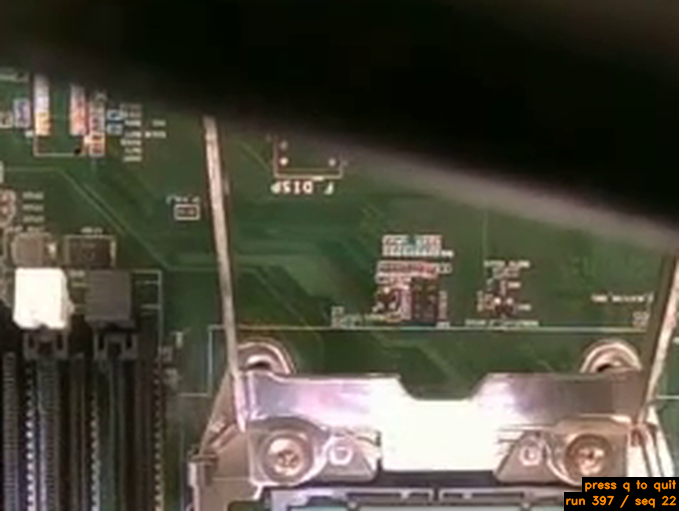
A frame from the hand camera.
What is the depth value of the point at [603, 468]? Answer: approximately 15.3cm
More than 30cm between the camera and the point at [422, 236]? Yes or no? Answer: no
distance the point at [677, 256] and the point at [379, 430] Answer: approximately 5.4cm
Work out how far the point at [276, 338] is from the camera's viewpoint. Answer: approximately 15.8cm
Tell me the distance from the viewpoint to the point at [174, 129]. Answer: approximately 15.8cm
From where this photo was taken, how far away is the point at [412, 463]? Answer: approximately 15.3cm
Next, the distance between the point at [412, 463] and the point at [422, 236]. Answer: approximately 3.5cm
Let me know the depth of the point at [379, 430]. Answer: approximately 15.2cm
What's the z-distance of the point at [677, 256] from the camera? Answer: approximately 15.7cm
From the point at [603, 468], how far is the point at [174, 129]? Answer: approximately 8.5cm
